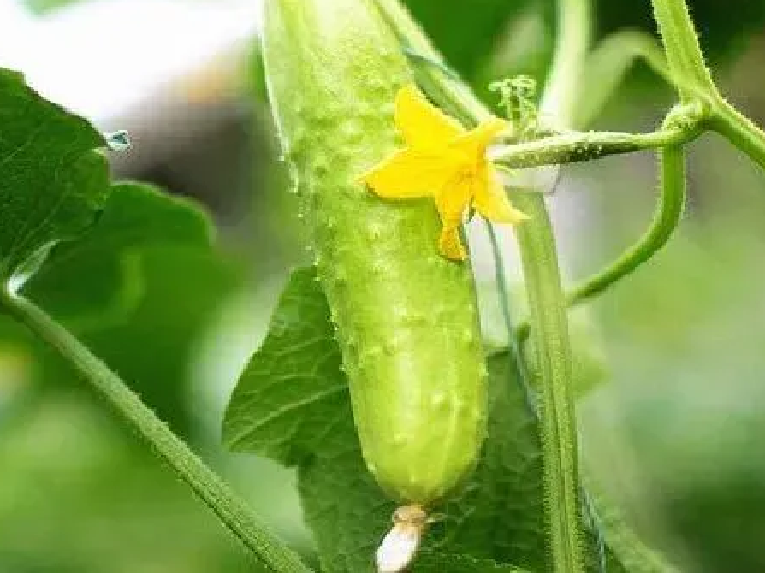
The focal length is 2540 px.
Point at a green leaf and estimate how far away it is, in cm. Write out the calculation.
Pixel: (139, 293)
Edge pixels: (132, 183), (161, 418)
Span in pixels = √((161 - 132)² + (418 - 183)²) = 237 px
True span ≈ 7.9 cm
Distance from the camera = focal length × true span / span in pixels = 2540 × 7.9 / 237 = 84.7 cm
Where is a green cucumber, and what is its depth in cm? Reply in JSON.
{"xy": [375, 233], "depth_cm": 57.4}
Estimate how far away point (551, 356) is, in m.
0.587
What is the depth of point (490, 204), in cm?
56.0
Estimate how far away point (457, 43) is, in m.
0.888
